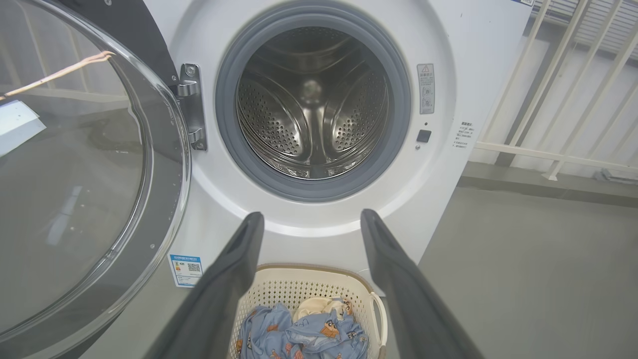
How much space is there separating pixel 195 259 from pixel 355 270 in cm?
36.7

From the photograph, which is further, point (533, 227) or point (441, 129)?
point (533, 227)

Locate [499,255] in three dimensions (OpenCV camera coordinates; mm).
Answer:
(640, 289, 851)

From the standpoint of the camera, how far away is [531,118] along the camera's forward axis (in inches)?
47.44

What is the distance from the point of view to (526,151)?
50.22 inches

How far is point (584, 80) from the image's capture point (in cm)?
107.5

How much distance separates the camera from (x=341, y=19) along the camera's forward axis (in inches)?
13.41

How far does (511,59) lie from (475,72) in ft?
0.187

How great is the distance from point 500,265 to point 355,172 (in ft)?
2.288

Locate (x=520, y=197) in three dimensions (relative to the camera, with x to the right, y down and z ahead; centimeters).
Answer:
(103.8, 12.7, 123.6)

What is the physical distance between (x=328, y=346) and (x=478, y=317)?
432 millimetres

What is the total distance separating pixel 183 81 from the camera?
366 mm

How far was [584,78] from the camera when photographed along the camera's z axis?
107.1 centimetres

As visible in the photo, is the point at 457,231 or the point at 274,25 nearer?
the point at 274,25

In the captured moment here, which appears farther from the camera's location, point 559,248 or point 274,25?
point 559,248

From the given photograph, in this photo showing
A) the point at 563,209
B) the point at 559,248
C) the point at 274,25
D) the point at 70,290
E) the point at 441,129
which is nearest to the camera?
the point at 70,290

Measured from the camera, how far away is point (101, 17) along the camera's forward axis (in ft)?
0.682

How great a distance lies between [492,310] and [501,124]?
101.5 cm

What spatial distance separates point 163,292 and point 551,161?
182.6cm

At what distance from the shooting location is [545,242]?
3.061ft

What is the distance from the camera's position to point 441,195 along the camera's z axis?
1.599 feet

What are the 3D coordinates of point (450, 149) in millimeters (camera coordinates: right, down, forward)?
(236, -41, 439)

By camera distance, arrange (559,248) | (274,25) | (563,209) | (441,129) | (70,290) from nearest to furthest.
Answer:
(70,290), (274,25), (441,129), (559,248), (563,209)
